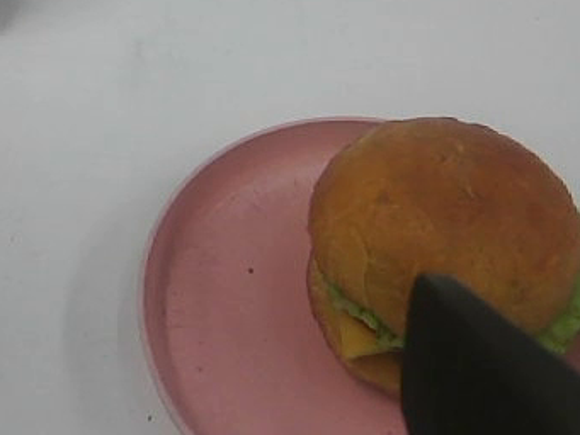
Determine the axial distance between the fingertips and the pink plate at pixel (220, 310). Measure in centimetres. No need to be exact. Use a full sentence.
Depth-wise, along the approach, the pink plate at pixel (220, 310) lies in front of the fingers by 22 cm.
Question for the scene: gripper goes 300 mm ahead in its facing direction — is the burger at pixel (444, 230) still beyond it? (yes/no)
No.
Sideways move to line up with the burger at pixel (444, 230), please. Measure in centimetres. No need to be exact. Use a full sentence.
Taken left-right from the claw, the burger at pixel (444, 230) is located 8 cm right.
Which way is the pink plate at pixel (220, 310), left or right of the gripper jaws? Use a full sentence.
To reach the pink plate at pixel (220, 310), the hand has to go right.
